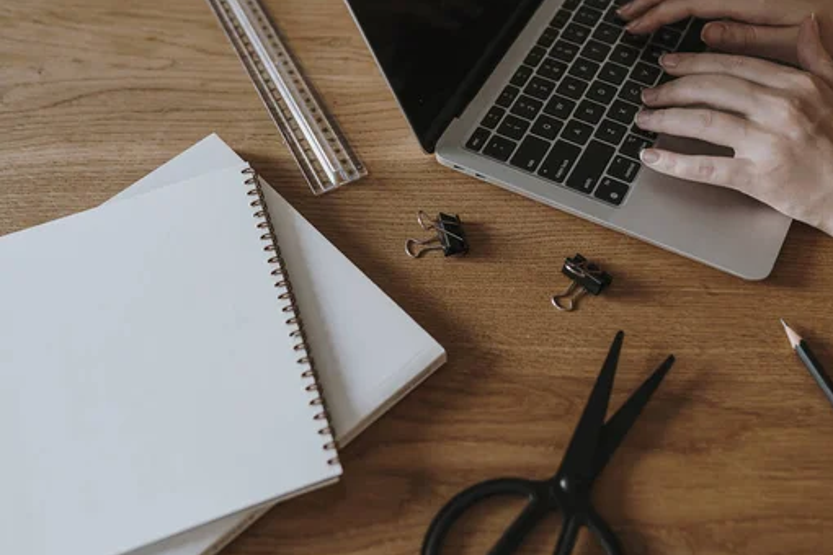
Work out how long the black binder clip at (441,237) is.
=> 35 mm
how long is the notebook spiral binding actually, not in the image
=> 177 mm
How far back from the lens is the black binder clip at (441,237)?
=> 755 mm
